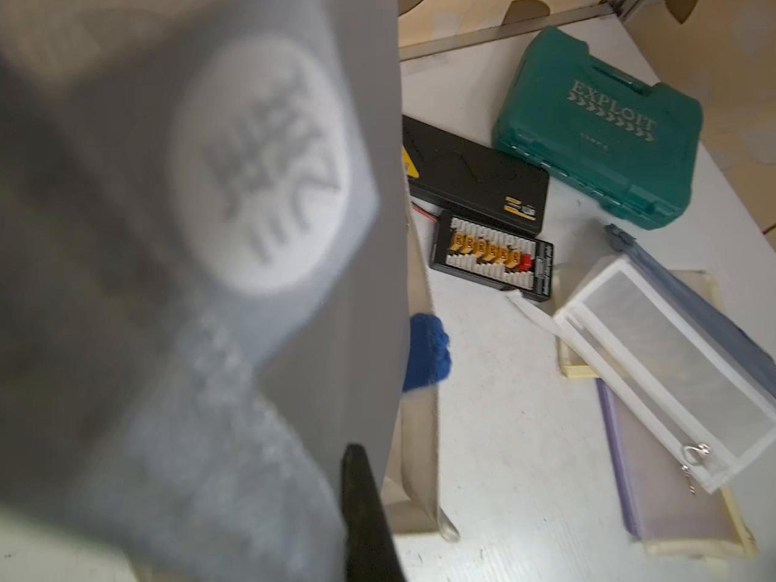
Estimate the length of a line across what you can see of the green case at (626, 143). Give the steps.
Actual size ≈ 24.1 cm
Edge pixels: (511, 83), (692, 177)
Size in pixels = sqrt((692 - 511)^2 + (177 - 83)^2) = 204 px
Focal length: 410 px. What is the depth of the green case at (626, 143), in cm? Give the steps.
Distance = focal length * actual size / size in pixels = 410 * 24.1 / 204 = 48.4 cm
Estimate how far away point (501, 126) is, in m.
0.514
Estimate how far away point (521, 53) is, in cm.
60.1
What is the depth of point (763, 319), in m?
0.505
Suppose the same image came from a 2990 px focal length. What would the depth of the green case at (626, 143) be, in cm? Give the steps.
Distance = focal length * actual size / size in pixels = 2990 * 24.1 / 204 = 353.2 cm
